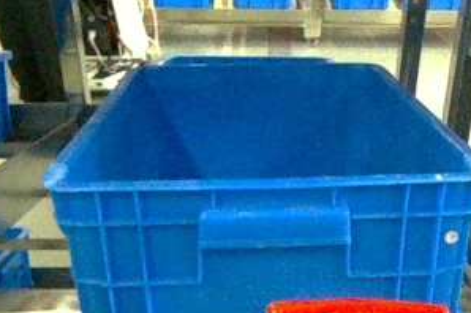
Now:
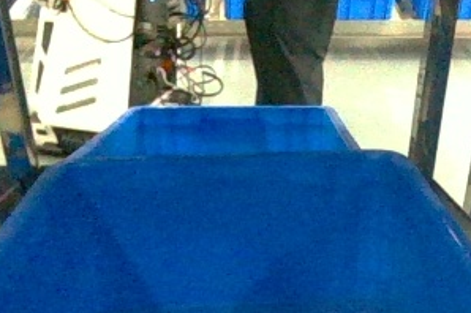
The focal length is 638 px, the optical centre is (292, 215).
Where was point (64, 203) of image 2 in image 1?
[140, 91]
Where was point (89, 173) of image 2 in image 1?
[156, 73]
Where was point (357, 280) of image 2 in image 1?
[348, 163]
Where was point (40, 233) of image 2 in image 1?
[131, 101]
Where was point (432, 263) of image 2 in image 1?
[396, 124]
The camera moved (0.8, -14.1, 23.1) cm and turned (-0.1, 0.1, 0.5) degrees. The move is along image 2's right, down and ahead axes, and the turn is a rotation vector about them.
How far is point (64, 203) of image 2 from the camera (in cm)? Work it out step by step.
Same point in image 1: (140, 91)
Lens distortion: small
With the camera's turn undone = (140, 91) rotated by (0.1, -0.1, -0.5) degrees = (138, 91)
Shift in y = 91 - 203 = -112 px
Pixels from centre = 91 - 215 = -124 px
Depth = (focal length * move down - pixels from centre * move ahead) / shift = (638 * (-14.1) - (-124) * 23.1) / (-112) = (-8995.8 - (-2864.4)) / (-112) = -6131.4 / (-112) = 54.7 cm
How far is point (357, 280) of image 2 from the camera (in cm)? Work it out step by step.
Same point in image 1: (348, 163)
Lens distortion: small
With the camera's turn undone = (348, 163) rotated by (0.1, -0.1, -0.5) degrees = (346, 161)
Shift in y = 161 - 280 = -119 px
Pixels from centre = 161 - 215 = -54 px
Depth = (focal length * move down - pixels from centre * move ahead) / shift = (638 * (-14.1) - (-54) * 23.1) / (-119) = (-8995.8 - (-1247.4)) / (-119) = -7748.4 / (-119) = 65.1 cm
